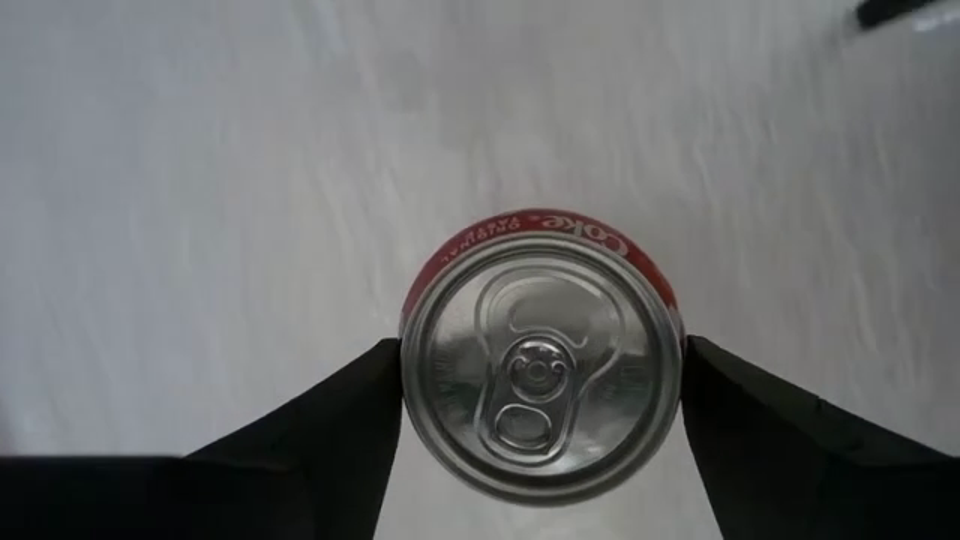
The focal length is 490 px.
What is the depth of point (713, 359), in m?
0.093
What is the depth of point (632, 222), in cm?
20.0
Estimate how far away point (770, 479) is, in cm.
6.8
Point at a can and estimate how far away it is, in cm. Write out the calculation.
Position in the image: (542, 327)
Endpoints: (401, 357), (681, 357)
Apparent size = 681 − 401 = 280 px
Actual size ≈ 5.6 cm
Depth = focal length × actual size / apparent size = 490 × 5.6 / 280 = 9.8 cm
